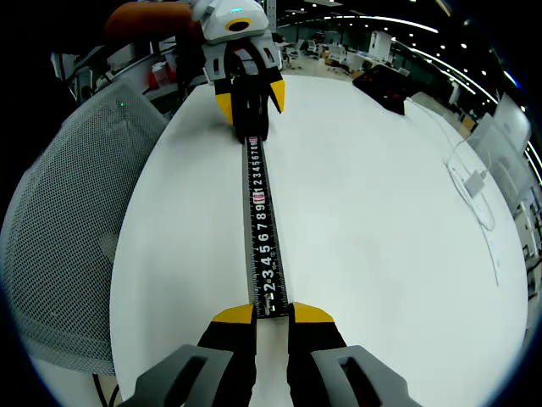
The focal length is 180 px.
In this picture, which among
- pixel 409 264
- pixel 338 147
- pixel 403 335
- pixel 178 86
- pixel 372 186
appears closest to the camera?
pixel 403 335

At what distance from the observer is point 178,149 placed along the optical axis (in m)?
0.22

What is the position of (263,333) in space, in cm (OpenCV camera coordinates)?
(-0.7, 8.9, 11.4)

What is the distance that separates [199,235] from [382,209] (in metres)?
0.19

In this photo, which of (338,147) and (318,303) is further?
(338,147)

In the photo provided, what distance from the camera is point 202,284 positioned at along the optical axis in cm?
13.3

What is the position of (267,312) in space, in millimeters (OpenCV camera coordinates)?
(-4, 67, 112)

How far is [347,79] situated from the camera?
2.56 meters

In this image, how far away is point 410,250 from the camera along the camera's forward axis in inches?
5.65

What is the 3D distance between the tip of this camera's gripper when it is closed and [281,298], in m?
0.008

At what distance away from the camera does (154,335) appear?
105mm

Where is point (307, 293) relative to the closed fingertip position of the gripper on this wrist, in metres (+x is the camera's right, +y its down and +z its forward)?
(0.023, 0.000, 0.004)

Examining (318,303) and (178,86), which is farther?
(178,86)

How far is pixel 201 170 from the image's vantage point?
197mm

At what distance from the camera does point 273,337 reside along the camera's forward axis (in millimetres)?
112

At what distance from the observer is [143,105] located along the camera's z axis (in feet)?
0.79

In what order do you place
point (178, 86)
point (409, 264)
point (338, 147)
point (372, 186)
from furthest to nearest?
point (178, 86) → point (338, 147) → point (372, 186) → point (409, 264)

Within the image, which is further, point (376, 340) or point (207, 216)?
point (207, 216)

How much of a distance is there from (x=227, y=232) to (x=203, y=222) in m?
0.03

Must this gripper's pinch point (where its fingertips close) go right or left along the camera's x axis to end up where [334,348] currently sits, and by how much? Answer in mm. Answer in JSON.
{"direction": "right", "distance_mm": 21}

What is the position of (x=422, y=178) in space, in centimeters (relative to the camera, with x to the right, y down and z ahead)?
(22.0, -5.5, 19.5)

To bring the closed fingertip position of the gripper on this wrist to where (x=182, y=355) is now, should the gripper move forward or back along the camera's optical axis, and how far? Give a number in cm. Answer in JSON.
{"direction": "back", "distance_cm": 8.0}

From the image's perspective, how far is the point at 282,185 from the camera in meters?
0.18

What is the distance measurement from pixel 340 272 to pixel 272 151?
0.16 m

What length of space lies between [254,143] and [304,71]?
3669mm

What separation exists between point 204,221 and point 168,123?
31.1 centimetres

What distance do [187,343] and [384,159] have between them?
1.012ft
